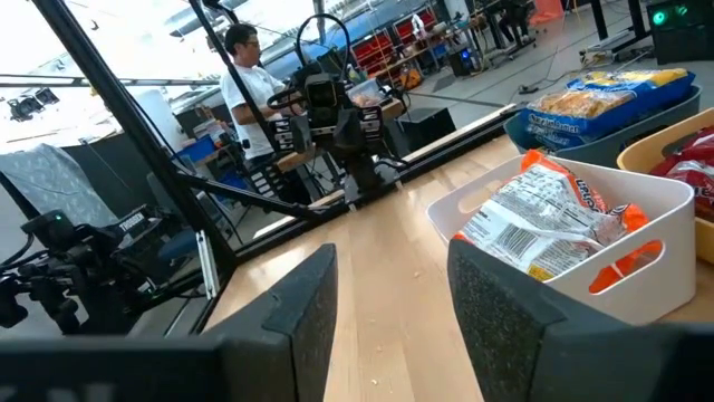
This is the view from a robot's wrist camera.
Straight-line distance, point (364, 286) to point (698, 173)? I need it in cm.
35.6 cm
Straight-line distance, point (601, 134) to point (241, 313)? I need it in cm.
43.4 cm
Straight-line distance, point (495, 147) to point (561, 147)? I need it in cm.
27.6 cm
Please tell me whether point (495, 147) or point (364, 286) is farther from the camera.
Probably point (495, 147).
